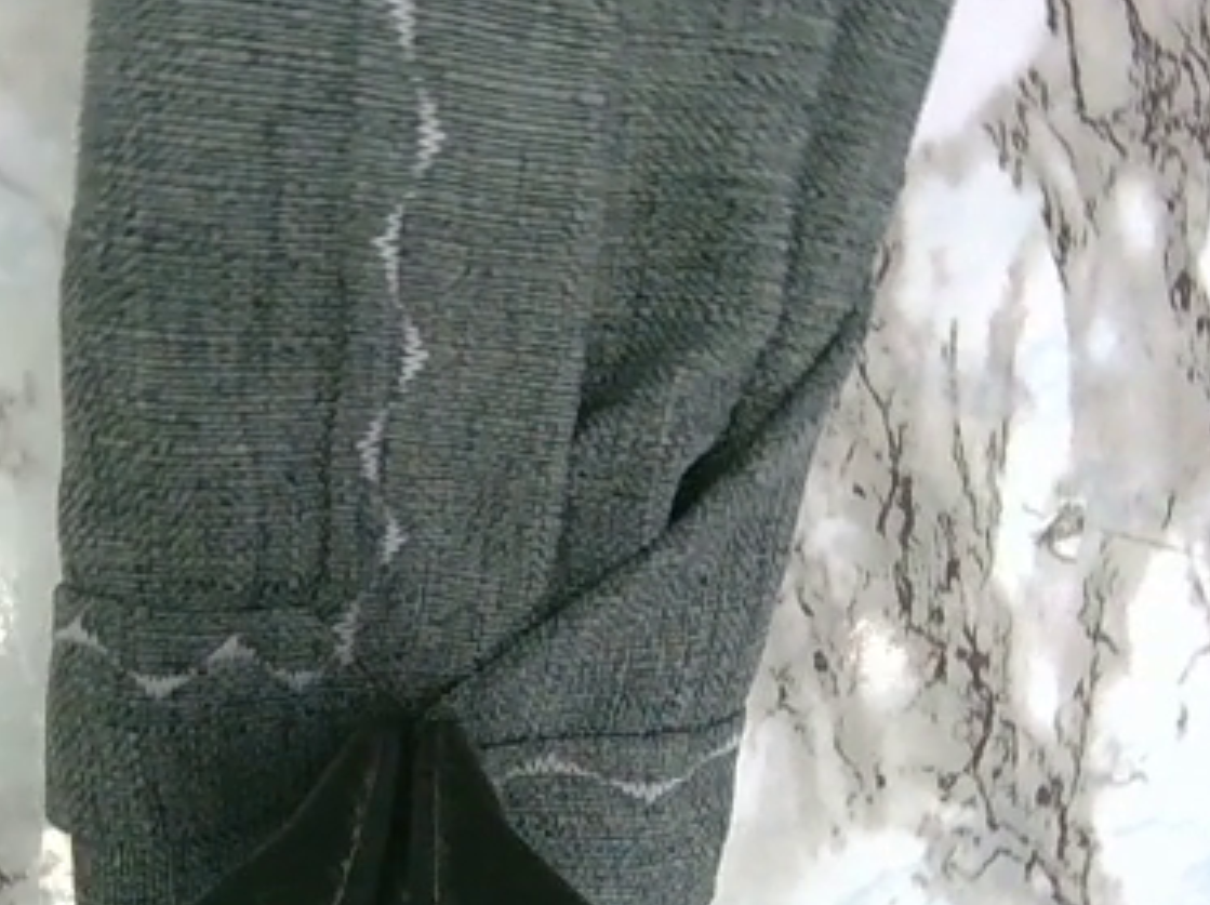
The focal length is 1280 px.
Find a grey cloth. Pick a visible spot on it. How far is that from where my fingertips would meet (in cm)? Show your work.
Where the fingertips would meet: at (410, 752), depth ≈ 14.9 cm
Grey cloth: at (501, 115), depth ≈ 12.3 cm
Forward = object depth - fingertip depth = 12.3 - 14.9 = -2.6 cm
Right of the fingertips ≈ 1.0 cm
Down from the fingertips ≈ -6.5 cm
Straight-line distance = √(forward² + right² + down²) = √((-2.6)² + 1.0² + (-6.5)²) = 7.1 cm
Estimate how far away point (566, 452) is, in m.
0.137
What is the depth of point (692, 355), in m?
0.135
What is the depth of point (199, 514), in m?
0.130
